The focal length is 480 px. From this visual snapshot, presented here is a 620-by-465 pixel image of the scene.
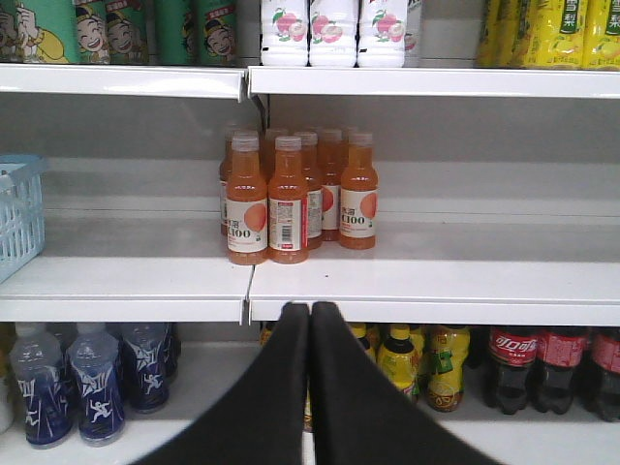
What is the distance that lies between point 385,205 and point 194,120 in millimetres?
406

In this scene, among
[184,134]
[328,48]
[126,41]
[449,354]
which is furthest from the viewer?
[184,134]

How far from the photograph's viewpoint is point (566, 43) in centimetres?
62.4

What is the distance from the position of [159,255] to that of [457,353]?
1.731 feet

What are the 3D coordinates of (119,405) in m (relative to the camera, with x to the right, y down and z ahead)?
(-0.308, 0.306, 0.792)

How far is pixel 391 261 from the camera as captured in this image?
770 millimetres

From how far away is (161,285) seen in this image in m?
0.68

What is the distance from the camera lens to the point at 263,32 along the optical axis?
2.061ft

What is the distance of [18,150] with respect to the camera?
3.015ft

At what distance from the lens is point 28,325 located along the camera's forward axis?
72.5 centimetres

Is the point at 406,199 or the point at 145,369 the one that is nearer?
the point at 145,369

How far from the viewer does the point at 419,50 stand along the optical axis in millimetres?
862

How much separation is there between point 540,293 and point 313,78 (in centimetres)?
43.3

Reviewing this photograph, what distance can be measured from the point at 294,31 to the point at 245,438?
2.014 ft

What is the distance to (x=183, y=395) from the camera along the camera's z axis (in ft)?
2.94

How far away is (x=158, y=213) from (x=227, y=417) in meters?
0.93

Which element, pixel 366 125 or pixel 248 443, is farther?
pixel 366 125

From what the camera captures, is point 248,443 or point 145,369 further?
point 145,369

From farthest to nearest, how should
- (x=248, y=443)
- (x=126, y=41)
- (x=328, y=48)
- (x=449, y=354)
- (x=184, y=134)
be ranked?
(x=184, y=134) > (x=449, y=354) > (x=126, y=41) > (x=328, y=48) > (x=248, y=443)

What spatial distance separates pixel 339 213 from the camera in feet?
2.75

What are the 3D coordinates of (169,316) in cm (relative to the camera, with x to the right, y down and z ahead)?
(-18.5, 13.1, 64.1)

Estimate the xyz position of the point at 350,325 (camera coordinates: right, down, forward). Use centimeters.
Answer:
(6.5, 16.8, 74.8)

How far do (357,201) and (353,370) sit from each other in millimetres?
712
